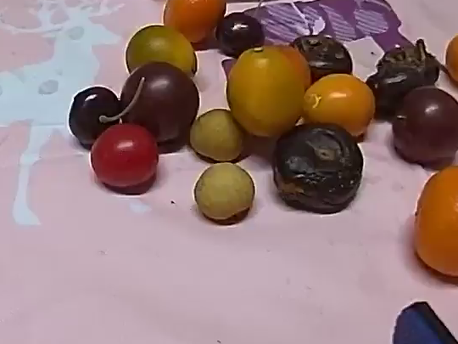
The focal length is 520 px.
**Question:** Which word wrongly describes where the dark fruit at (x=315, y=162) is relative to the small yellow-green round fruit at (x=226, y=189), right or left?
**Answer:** left

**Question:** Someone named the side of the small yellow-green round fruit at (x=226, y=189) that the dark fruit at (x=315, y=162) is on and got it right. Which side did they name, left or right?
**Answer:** right

